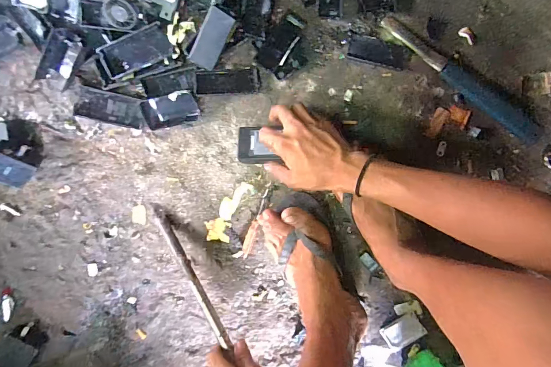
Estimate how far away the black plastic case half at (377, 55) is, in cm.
53.5
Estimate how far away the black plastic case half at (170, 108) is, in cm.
52.7
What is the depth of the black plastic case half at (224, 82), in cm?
52.7
